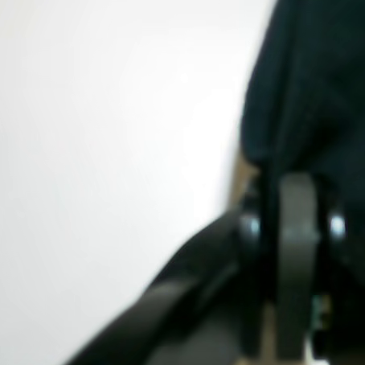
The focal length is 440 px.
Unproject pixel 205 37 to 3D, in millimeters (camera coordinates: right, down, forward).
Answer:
(10, -55, 176)

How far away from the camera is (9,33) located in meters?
0.18

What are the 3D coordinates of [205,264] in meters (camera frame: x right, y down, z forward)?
(0.005, 0.016, 0.086)

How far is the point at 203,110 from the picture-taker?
0.17 meters

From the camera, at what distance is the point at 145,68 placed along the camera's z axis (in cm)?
17.4

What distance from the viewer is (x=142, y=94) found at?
6.68 inches

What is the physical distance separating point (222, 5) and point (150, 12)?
0.092 ft

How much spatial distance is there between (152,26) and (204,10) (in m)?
0.02

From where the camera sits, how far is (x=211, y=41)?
175 millimetres

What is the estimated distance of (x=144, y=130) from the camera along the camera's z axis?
0.538 feet

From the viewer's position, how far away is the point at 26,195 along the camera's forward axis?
0.521 ft

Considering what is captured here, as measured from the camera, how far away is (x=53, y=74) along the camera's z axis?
0.18 metres

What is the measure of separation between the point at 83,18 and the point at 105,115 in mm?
43

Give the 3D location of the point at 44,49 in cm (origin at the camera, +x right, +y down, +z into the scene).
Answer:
(-4.8, -4.8, 18.1)

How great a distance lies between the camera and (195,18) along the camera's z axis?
0.18m
